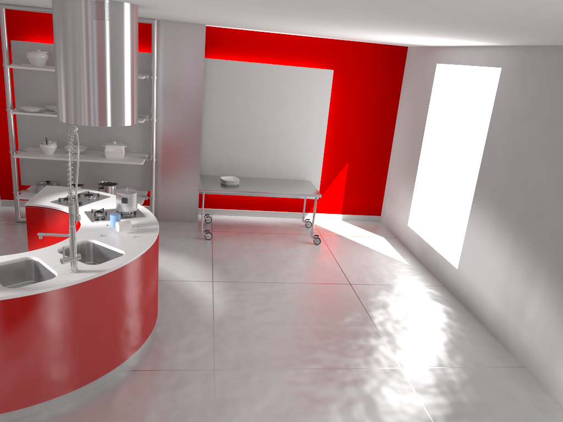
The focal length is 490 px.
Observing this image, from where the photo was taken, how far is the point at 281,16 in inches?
145

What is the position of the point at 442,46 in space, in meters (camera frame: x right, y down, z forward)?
(1.93, -1.96, 5.82)

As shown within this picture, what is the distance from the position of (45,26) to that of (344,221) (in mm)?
4834

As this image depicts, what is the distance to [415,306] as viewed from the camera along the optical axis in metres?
5.01

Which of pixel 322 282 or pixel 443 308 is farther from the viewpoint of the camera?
pixel 322 282

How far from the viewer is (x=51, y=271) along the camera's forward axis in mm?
3145

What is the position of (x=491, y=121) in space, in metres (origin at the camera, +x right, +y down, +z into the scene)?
(2.05, -0.88, 4.76)

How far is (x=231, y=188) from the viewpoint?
6.13m

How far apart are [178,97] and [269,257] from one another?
7.76ft

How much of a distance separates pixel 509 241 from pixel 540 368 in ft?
3.61

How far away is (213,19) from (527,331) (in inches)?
161

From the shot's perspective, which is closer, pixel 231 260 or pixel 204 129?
pixel 231 260

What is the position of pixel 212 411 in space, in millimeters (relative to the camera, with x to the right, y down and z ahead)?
(-465, 1354, 3286)

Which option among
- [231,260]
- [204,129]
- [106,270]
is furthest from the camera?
[204,129]

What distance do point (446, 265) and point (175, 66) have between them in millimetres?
4072

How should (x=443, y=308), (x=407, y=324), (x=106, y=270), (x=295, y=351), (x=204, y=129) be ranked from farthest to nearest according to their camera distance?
1. (x=204, y=129)
2. (x=443, y=308)
3. (x=407, y=324)
4. (x=295, y=351)
5. (x=106, y=270)

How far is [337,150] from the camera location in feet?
23.5

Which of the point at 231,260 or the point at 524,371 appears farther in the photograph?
the point at 231,260

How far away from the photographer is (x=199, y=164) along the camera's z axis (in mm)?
6565

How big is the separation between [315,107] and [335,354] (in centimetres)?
365

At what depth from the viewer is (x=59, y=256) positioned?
3327 mm

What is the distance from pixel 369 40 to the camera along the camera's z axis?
6062 mm

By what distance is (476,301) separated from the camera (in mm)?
4887
